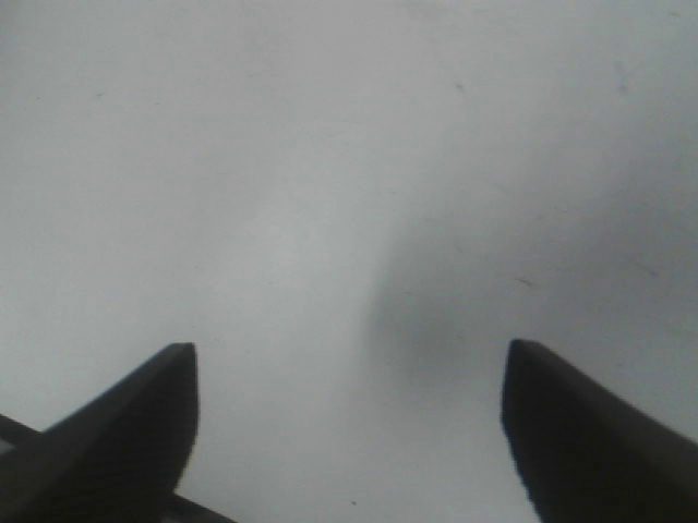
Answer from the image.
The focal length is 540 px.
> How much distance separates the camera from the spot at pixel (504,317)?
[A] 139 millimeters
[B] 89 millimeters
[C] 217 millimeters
C
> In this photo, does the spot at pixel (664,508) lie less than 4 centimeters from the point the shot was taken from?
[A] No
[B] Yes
A
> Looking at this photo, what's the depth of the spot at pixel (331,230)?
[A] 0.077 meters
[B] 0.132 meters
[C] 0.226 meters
C
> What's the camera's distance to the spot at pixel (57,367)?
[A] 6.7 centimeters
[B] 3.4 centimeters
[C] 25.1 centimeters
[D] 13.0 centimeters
C
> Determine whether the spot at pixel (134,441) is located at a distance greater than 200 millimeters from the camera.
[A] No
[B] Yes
A
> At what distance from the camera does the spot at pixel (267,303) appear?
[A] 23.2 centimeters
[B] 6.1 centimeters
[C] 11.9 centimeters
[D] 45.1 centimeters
A
